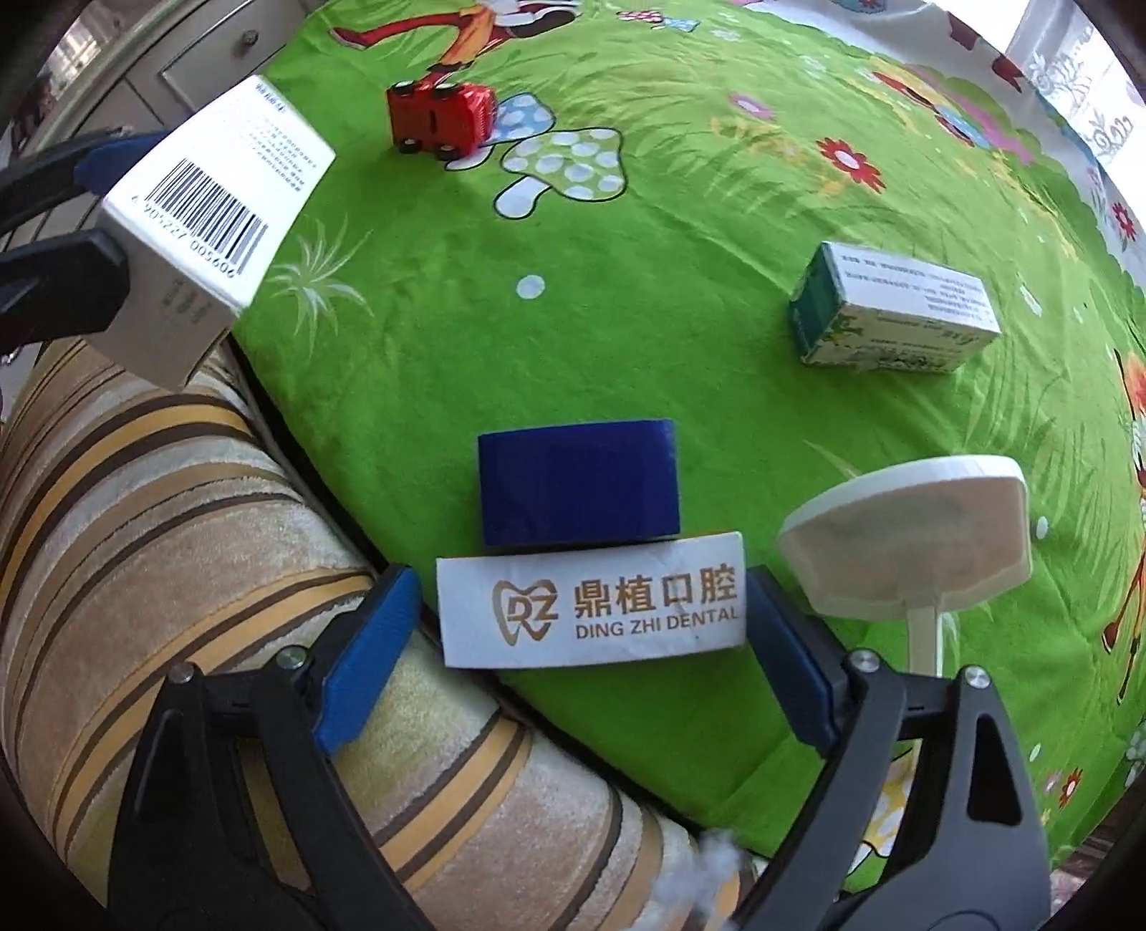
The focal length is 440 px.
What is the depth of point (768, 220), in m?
0.144
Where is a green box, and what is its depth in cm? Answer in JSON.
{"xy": [896, 312], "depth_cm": 9.7}
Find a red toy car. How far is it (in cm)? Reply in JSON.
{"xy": [439, 117], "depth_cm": 14.5}
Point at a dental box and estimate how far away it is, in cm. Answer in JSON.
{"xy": [591, 602], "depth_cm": 10.3}
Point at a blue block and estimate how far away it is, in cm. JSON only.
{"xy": [579, 482], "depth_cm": 10.1}
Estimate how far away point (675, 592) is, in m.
0.102
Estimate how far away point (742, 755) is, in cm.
10.2
